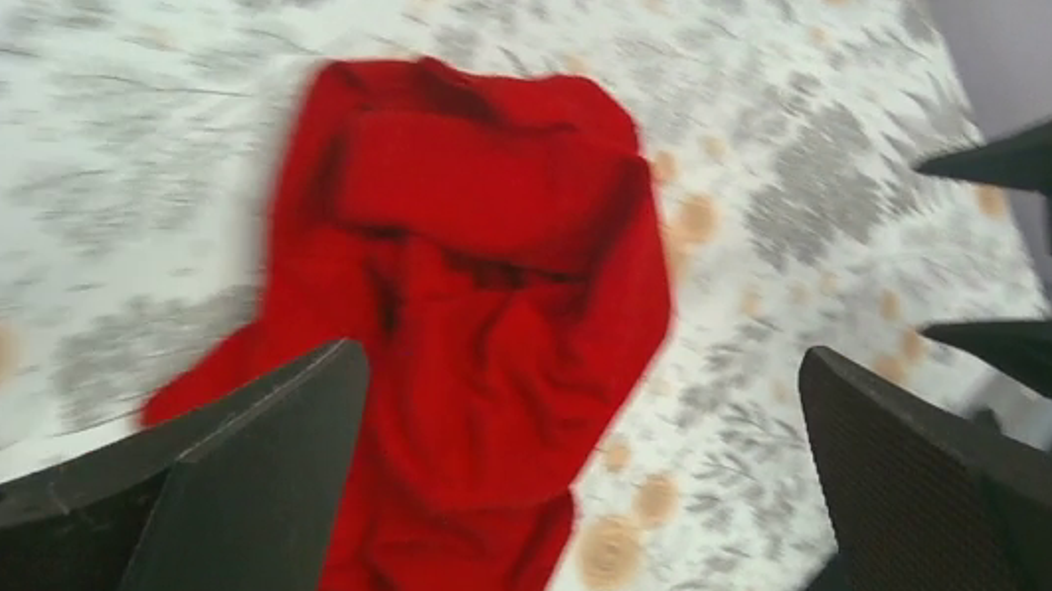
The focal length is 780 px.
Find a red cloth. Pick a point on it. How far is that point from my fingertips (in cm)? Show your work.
Where the fingertips would meet: at (576, 362), depth ≈ 14.9 cm
Red cloth: at (465, 226), depth ≈ 34.6 cm
Ahead = object depth - fingertip depth = 34.6 - 14.9 = 19.7 cm
Right of the fingertips ≈ -5.1 cm
Down from the fingertips ≈ -3.7 cm
Distance = √(ahead² + right² + down²) = √(19.7² + (-5.1)² + (-3.7)²) = 20.7 cm
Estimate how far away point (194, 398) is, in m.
0.32
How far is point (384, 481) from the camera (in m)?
0.32
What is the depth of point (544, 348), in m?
0.35
